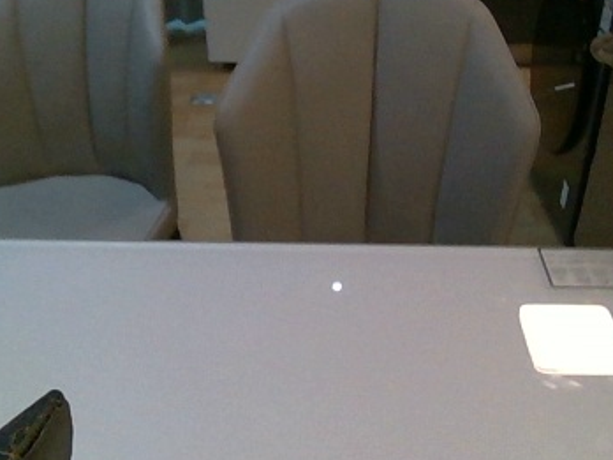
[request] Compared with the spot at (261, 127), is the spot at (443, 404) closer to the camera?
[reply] yes
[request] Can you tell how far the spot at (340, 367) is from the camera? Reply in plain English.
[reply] The range from the camera to the spot at (340, 367) is 63.0 centimetres.
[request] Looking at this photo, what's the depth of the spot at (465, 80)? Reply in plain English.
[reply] In camera coordinates, the spot at (465, 80) has a depth of 100.0 centimetres.
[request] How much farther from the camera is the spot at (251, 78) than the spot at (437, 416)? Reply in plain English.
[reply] Seen from the camera, the spot at (251, 78) lies further off than the spot at (437, 416) by about 40.6 centimetres.
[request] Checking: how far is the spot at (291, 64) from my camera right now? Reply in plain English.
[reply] The distance from the camera to the spot at (291, 64) is 100.8 centimetres.
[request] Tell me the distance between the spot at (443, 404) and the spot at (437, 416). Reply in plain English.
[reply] The spot at (443, 404) and the spot at (437, 416) are 1.6 centimetres apart.
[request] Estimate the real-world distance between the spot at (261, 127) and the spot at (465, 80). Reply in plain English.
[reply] The vector from the spot at (261, 127) to the spot at (465, 80) has a length of 29.6 centimetres.
